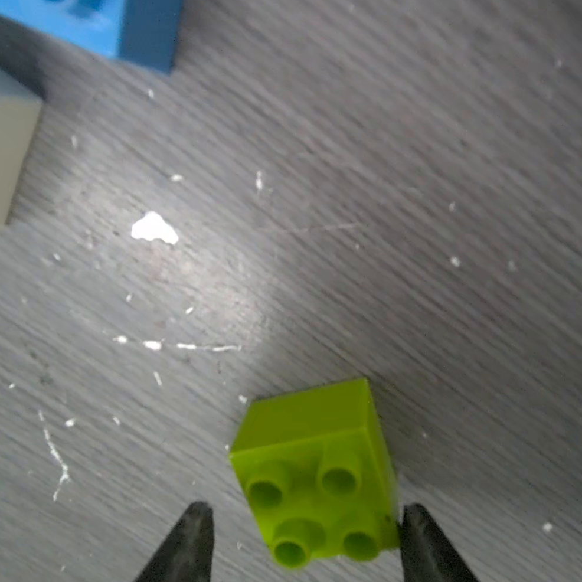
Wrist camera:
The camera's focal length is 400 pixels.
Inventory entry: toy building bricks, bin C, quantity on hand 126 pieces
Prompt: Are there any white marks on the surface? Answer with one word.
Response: Yes

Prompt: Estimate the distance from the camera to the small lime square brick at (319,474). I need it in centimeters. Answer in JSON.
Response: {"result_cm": 8}

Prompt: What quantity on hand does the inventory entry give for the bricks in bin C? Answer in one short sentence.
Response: The entry gives 126 pieces on hand.

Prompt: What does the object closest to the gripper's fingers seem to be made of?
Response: It seems to be made of plastic.

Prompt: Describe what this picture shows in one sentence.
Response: A lime green toy brick with four studs sits near two dark gripper fingertips on a scuffed grey surface, with parts of a blue brick and a pale block at the upper left.

